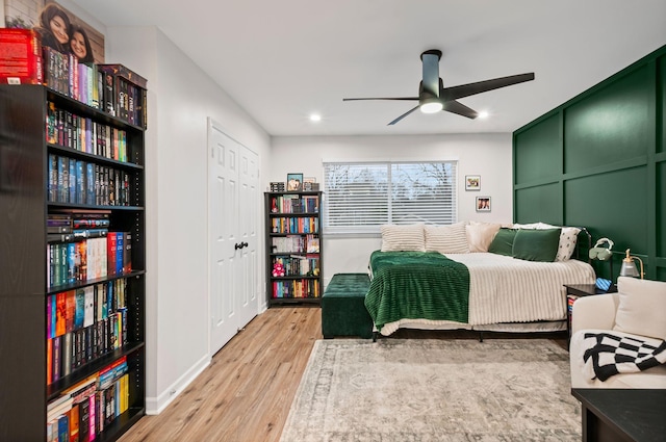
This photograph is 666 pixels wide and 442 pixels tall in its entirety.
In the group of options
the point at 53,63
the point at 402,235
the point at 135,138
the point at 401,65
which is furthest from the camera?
the point at 402,235

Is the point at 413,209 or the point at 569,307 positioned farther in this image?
the point at 413,209

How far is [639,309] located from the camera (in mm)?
1875

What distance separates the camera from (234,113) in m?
3.41

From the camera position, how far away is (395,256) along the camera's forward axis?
12.5 feet

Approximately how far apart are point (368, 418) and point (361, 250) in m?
3.15

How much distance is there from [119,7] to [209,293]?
2043 mm

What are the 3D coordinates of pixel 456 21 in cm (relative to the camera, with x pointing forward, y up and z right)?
(206, 126, 78)

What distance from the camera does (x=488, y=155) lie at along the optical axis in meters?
4.93

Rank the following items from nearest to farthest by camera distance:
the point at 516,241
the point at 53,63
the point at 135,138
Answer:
the point at 53,63
the point at 135,138
the point at 516,241

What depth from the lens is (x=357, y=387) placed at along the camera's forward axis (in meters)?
2.28

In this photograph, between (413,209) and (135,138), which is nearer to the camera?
(135,138)

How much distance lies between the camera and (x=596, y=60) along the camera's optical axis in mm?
2674

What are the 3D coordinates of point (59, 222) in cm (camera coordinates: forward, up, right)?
(150, 0, -125)

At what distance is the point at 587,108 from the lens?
337 centimetres

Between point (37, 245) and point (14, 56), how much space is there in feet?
2.63

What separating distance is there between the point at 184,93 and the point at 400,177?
3379 mm

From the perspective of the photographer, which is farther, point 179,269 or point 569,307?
point 569,307

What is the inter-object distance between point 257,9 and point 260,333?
289cm

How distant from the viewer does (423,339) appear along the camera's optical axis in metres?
3.19

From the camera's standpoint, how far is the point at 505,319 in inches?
120

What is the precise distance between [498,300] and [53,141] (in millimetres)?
3413

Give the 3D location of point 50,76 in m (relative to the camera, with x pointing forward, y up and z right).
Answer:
(1.42, 0.63, -1.23)
